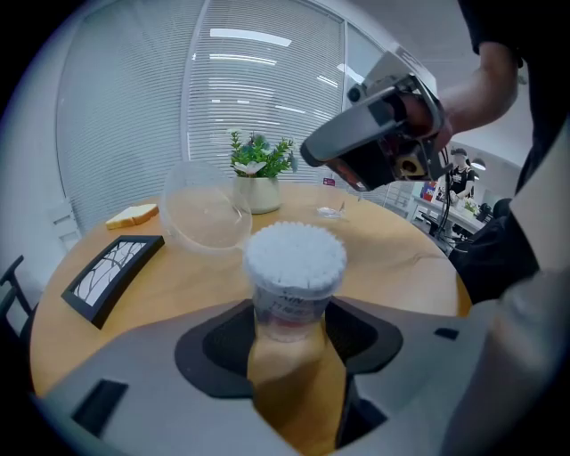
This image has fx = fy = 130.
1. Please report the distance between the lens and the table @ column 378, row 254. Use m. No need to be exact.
0.19 m
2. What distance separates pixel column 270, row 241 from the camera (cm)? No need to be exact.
8 cm
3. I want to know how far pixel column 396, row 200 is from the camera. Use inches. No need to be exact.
56 in
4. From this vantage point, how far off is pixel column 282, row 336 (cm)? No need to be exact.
8 cm
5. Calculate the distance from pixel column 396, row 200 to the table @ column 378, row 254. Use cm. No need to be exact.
180 cm
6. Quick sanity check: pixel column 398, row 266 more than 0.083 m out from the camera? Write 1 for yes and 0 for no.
1
